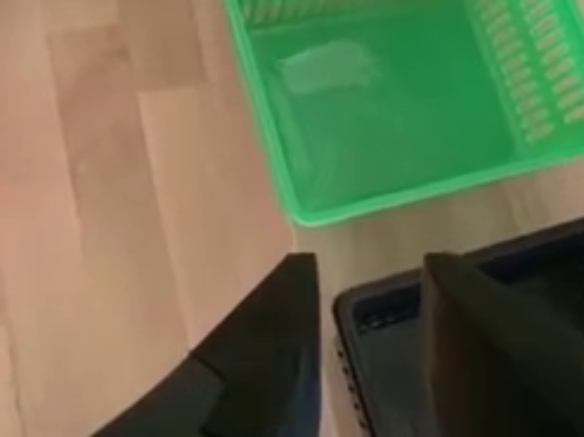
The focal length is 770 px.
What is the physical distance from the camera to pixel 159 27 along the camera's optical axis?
1.611 feet

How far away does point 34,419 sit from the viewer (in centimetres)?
42.4

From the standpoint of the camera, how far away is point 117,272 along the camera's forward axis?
451mm

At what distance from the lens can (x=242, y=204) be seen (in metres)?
0.479

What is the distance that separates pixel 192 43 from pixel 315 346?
0.435 m

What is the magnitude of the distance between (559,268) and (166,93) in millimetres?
261

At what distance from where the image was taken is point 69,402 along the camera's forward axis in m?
0.430

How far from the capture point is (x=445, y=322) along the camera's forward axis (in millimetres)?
98

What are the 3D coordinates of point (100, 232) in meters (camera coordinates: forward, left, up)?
(0.454, 0.111, -0.008)

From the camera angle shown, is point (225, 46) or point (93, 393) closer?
point (93, 393)

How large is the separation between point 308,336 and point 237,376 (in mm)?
11

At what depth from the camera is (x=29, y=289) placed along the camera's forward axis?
43.8 cm

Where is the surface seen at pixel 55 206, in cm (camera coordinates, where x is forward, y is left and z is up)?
(45.1, 13.7, 0.7)

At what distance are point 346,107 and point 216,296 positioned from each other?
142mm

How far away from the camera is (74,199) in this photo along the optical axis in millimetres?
454

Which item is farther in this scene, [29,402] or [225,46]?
[225,46]

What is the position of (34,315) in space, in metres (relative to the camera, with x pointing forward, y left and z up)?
(0.435, 0.143, -0.053)

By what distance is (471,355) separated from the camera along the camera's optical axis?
0.089 meters

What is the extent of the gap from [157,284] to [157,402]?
39.7 cm
